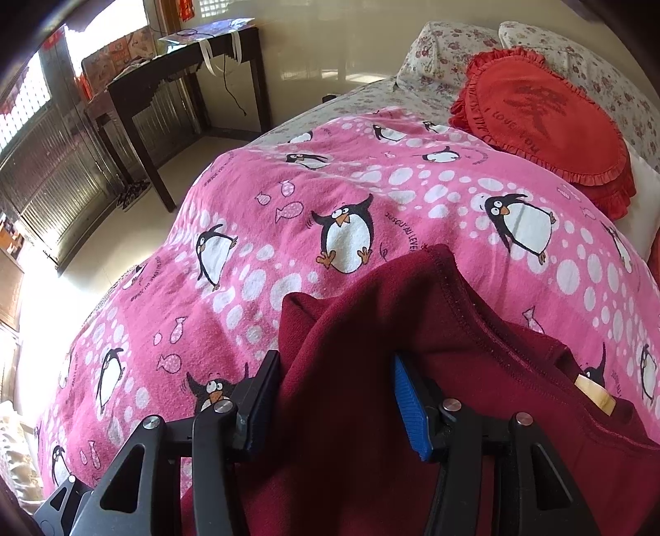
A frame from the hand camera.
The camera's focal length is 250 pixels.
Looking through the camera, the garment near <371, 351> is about 97 mm away.
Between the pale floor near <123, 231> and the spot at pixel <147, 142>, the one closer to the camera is the pale floor near <123, 231>.
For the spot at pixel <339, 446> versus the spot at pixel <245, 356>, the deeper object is the spot at pixel <245, 356>.
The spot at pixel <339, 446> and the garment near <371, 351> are 42 mm apart.
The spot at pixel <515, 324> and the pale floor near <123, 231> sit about 1684 mm from each other.
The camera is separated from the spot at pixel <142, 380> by 128 mm.
